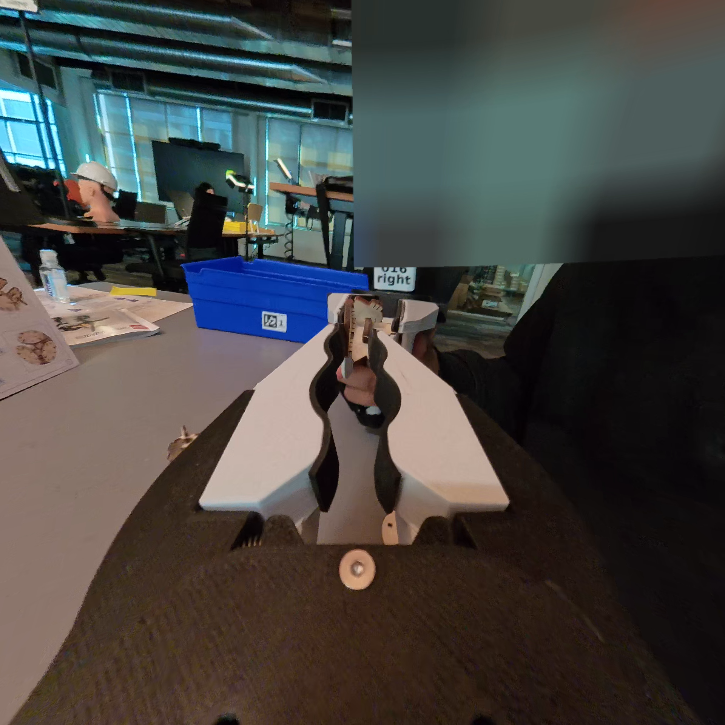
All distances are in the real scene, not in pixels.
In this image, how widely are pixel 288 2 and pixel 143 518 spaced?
215.03 inches

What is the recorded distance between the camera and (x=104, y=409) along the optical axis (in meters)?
0.287

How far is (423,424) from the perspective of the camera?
8.3 centimetres

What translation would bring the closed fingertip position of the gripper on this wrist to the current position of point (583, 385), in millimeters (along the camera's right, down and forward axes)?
(177, 33, 91)

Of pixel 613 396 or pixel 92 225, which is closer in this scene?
pixel 613 396

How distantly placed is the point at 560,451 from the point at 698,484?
0.291 feet

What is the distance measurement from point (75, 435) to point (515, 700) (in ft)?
1.096

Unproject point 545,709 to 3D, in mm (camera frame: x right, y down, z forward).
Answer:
(23, 43, 38)

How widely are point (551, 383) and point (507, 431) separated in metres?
0.075

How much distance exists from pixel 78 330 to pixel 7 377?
15.9cm

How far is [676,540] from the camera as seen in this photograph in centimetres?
15.9

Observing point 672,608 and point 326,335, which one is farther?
point 672,608

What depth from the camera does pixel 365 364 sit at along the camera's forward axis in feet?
0.864

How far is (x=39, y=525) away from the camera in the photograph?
0.595ft

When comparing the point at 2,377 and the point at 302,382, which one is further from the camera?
the point at 2,377

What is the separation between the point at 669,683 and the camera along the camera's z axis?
0.432ft

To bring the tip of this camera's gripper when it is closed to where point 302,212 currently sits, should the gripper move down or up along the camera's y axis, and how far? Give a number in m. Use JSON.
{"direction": "up", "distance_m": 0.920}

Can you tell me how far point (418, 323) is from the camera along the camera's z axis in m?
0.169

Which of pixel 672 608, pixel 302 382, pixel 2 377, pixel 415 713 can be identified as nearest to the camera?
pixel 415 713

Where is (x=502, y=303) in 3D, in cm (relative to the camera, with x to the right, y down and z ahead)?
(209.7, -88.3, 457.2)

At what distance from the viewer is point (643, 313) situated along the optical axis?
0.213 m

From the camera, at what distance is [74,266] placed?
2.197 metres

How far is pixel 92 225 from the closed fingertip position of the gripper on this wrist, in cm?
244.8

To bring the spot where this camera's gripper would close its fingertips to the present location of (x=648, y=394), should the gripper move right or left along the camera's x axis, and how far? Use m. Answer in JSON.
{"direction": "right", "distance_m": 0.187}

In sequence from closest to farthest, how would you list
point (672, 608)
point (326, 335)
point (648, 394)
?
point (326, 335) → point (672, 608) → point (648, 394)

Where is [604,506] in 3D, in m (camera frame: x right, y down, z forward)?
(0.157, 0.093, 0.197)
